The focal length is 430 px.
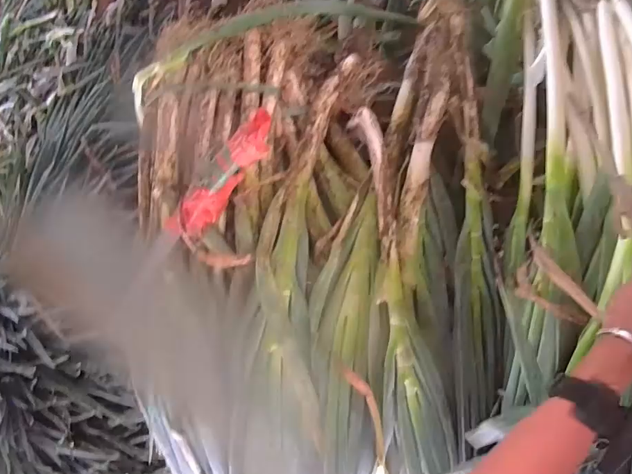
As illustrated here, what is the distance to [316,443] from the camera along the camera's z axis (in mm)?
571

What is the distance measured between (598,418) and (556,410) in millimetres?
38

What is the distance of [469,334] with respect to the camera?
0.575 meters

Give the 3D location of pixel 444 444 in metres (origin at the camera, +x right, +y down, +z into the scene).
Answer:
(0.177, 0.297, 0.541)

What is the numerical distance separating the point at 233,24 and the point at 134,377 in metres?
0.566

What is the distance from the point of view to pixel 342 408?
564 millimetres

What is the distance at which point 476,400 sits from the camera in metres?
0.564

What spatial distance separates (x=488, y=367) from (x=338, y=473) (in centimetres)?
27.7

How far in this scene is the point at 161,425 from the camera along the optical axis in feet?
2.091

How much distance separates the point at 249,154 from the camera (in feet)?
1.583

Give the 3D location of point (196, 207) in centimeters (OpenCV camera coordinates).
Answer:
(-15.7, -4.1, 54.2)

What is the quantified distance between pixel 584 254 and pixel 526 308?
0.101m

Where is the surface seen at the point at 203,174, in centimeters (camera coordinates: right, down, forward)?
(-14.2, -8.1, 52.4)

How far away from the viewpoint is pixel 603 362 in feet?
0.883

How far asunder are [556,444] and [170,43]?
27.76 inches

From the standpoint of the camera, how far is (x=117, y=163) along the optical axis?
104.5cm

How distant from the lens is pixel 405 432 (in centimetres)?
53.9
